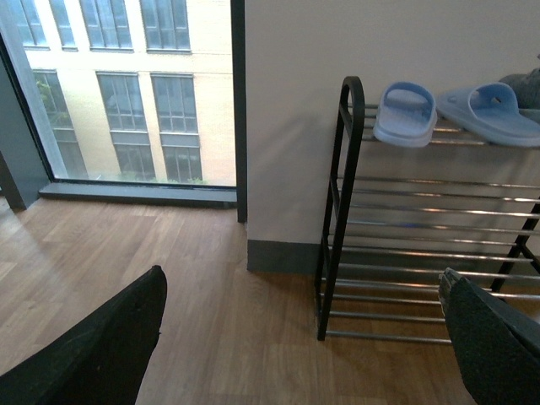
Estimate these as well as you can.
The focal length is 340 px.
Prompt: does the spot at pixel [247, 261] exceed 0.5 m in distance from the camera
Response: yep

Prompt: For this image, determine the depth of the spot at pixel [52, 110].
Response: 127.4 cm

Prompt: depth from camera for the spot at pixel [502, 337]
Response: 7.4 cm

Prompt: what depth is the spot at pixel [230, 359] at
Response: 73.8 cm

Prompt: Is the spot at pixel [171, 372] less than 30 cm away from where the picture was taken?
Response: nope

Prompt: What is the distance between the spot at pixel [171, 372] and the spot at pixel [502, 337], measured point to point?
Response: 76.4 cm

